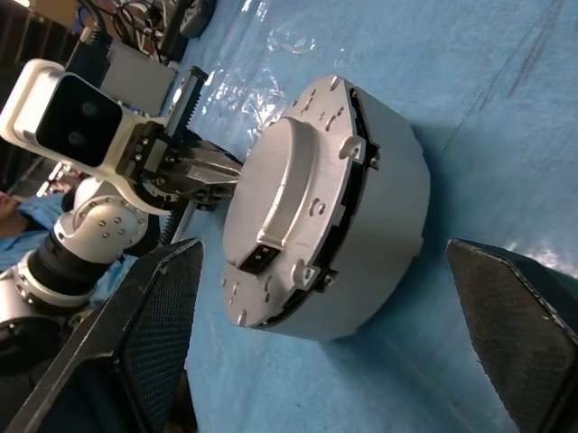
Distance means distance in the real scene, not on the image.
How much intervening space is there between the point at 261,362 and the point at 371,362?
71 mm

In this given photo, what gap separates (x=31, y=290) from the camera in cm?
28.9

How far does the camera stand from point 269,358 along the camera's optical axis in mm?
169

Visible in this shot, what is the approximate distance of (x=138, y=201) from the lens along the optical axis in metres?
0.225

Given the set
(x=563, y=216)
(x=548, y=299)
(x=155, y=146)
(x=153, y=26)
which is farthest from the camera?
(x=153, y=26)

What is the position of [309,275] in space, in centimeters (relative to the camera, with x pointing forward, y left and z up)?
(9.2, -0.7, -1.5)

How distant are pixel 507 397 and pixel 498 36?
10.9 centimetres

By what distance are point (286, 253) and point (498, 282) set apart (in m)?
0.051

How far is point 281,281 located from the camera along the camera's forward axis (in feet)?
0.329

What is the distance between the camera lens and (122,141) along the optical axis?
0.209m

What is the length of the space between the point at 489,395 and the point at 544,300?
0.128 ft

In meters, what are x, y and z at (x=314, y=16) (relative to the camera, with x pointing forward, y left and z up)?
(0.243, -0.021, 0.140)

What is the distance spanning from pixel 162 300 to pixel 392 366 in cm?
7.8

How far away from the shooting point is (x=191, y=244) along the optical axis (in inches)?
3.65

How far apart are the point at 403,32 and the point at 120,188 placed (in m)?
0.177

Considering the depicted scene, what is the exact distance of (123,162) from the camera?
21.1 centimetres

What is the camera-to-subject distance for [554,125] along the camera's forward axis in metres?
0.094

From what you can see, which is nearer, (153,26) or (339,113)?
(339,113)

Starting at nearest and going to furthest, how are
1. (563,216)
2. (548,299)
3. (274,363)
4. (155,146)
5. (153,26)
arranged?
(548,299) < (563,216) < (274,363) < (155,146) < (153,26)

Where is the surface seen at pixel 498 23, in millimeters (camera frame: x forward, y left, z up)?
(116, -71, 65)

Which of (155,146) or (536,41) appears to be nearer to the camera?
(536,41)

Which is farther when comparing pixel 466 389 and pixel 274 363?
pixel 274 363

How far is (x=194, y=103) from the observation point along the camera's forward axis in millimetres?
215
